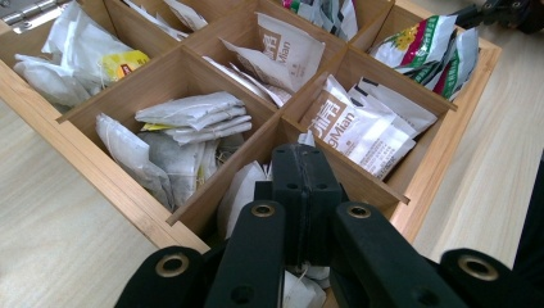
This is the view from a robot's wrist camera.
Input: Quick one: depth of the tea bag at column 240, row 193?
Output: 12.6 cm
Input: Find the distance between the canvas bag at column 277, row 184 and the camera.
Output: This photo doesn't show any canvas bag.
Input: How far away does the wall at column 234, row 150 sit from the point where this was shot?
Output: I can't answer that: there isn't a wall in the photo.
